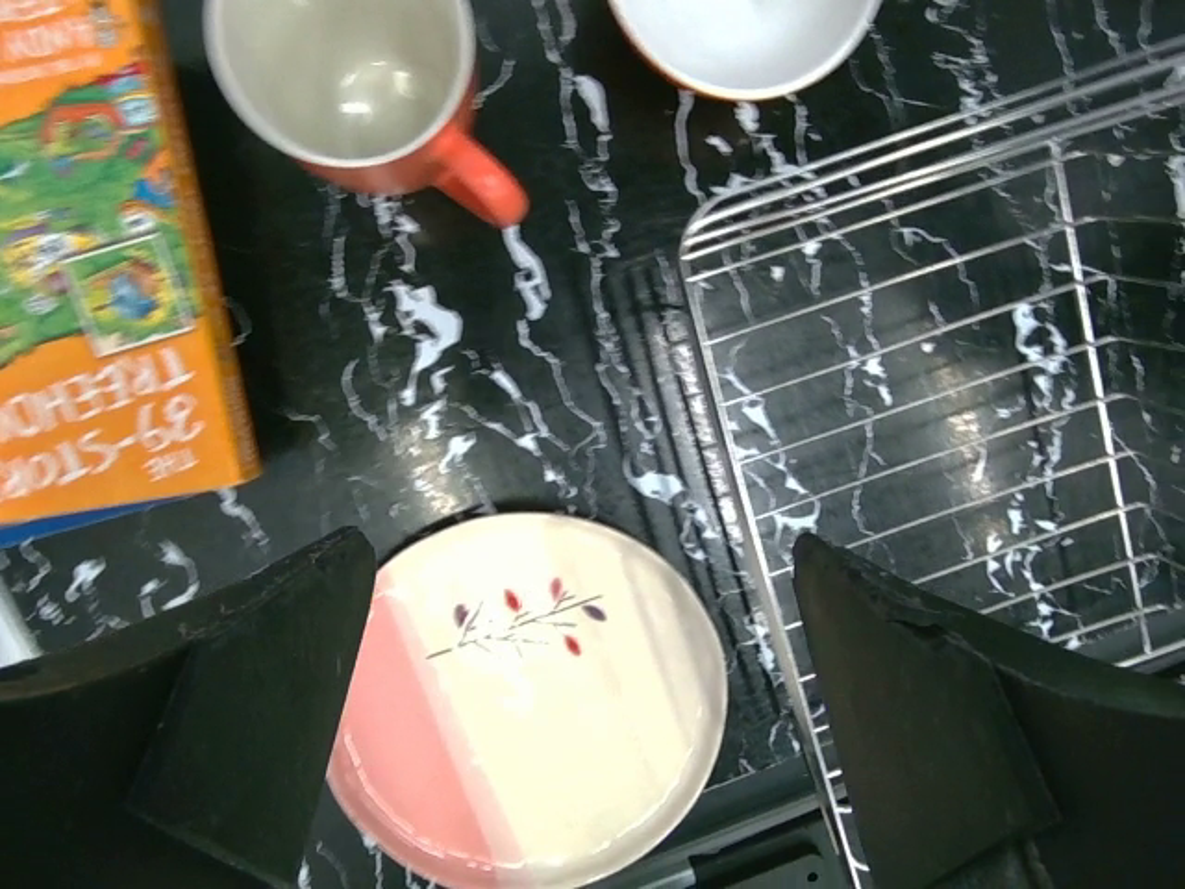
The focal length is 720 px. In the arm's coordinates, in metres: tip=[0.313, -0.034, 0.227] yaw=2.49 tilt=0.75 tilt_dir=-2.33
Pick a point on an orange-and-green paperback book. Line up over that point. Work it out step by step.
Orange-and-green paperback book: at (121, 388)
Where the gripper would land: (546, 438)
Offset right in the picture ~ -0.170 m
Offset up in the picture ~ 0.026 m
Picture right, in the arm's axes = (cos(yaw), sin(yaw)) = (cos(2.49), sin(2.49)) = (-0.795, 0.606)
Picture up, in the arm's axes = (-sin(yaw), cos(yaw)) = (-0.606, -0.795)
Move = offset right * picture right + offset up * picture up = -0.170 * (-0.795, 0.606) + 0.026 * (-0.606, -0.795) = (0.119, -0.124) m
Goal = tip + move = (0.313, -0.034) + (0.119, -0.124) = (0.432, -0.158) m
Length of the move = sqrt(0.119**2 + (-0.124)**2) = 0.172 m
Lined up already (within 0.02 m)? 0.172 >= 0.02, so no
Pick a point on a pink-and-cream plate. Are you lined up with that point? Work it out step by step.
Pink-and-cream plate: at (532, 717)
Where the gripper would land: (546, 438)
Offset right in the picture ~ -0.007 m
Offset up in the picture ~ -0.145 m
Picture right, in the arm's axes = (cos(yaw), sin(yaw)) = (cos(2.49), sin(2.49)) = (-0.795, 0.606)
Picture up, in the arm's axes = (-sin(yaw), cos(yaw)) = (-0.606, -0.795)
Move = offset right * picture right + offset up * picture up = -0.007 * (-0.795, 0.606) + (-0.145) * (-0.606, -0.795) = (0.093, 0.111) m
Goal = tip + move = (0.313, -0.034) + (0.093, 0.111) = (0.406, 0.077) m
Length of the move = sqrt(0.093**2 + 0.111**2) = 0.145 m
Lined up (within 0.02 m)? 0.145 >= 0.02, so no
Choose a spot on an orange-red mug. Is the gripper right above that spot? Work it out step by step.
Orange-red mug: at (356, 87)
Where the gripper would land: (546, 438)
Offset right in the picture ~ -0.086 m
Offset up in the picture ~ 0.159 m
Picture right, in the arm's axes = (cos(yaw), sin(yaw)) = (cos(2.49), sin(2.49)) = (-0.795, 0.606)
Picture up, in the arm's axes = (-sin(yaw), cos(yaw)) = (-0.606, -0.795)
Move = offset right * picture right + offset up * picture up = -0.086 * (-0.795, 0.606) + 0.159 * (-0.606, -0.795) = (-0.028, -0.179) m
Goal = tip + move = (0.313, -0.034) + (-0.028, -0.179) = (0.285, -0.213) m
Length of the move = sqrt((-0.028)**2 + (-0.179)**2) = 0.181 m
Lined up (within 0.02 m)? 0.181 >= 0.02, so no
